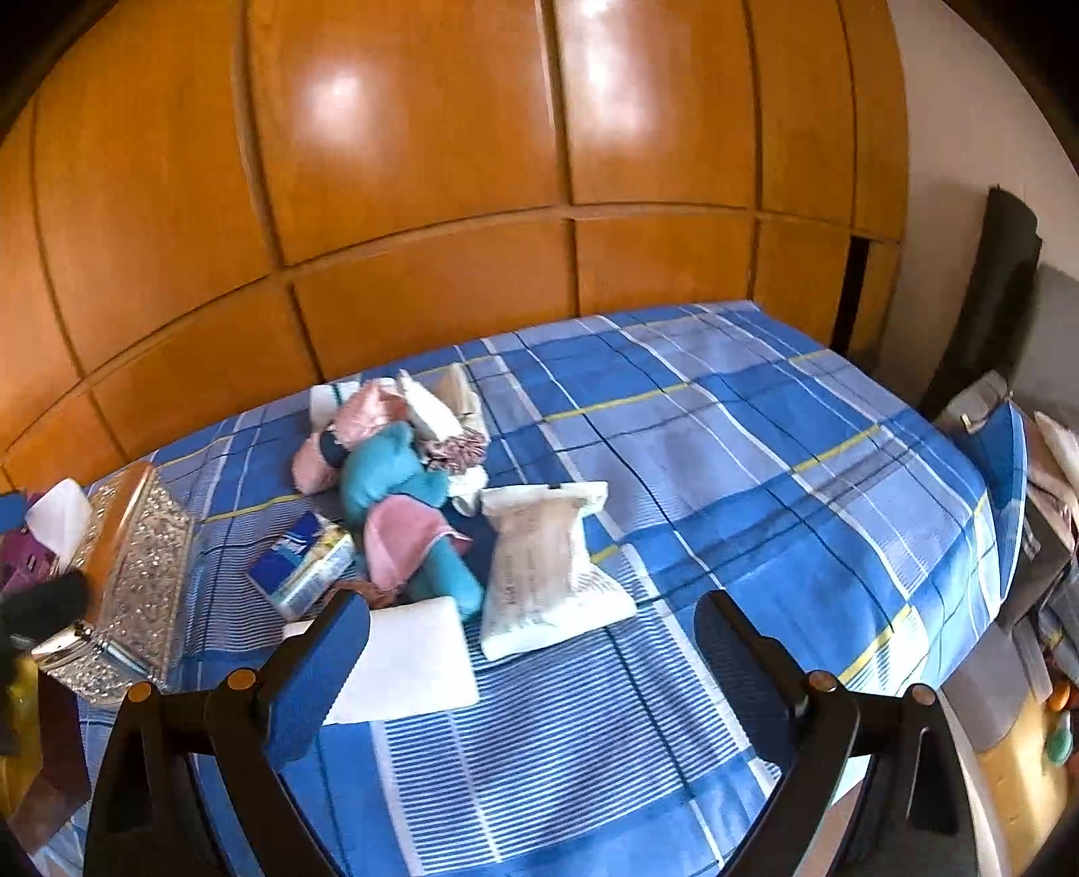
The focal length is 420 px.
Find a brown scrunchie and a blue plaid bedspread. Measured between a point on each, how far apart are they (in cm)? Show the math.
Brown scrunchie: pixel (462, 452), depth ≈ 28.8 cm
Blue plaid bedspread: pixel (759, 467), depth ≈ 31.5 cm
Difference across the image ≈ 24.2 cm
Depth difference = 31.5 - 28.8 = 2.7 cm
Distance = √(difference across the image² + depth difference²) = √(24.2² + 2.7²) = 24.4 cm
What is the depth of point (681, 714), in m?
0.178
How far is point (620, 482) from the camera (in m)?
0.317
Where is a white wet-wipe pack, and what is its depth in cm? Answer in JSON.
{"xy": [548, 595], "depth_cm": 21.3}
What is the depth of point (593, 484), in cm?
28.9
